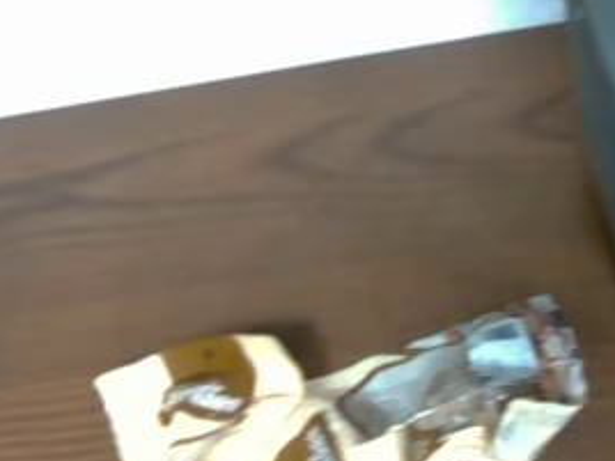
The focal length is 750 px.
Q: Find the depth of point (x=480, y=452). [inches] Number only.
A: 17.3
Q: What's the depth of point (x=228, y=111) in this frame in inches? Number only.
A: 26.5
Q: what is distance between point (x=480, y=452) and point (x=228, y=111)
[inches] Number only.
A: 14.8
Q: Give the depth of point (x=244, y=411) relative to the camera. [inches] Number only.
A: 18.4
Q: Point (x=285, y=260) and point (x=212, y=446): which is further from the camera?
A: point (x=285, y=260)
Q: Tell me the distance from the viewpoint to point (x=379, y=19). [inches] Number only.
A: 24.9
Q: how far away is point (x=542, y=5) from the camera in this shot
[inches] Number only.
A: 24.1
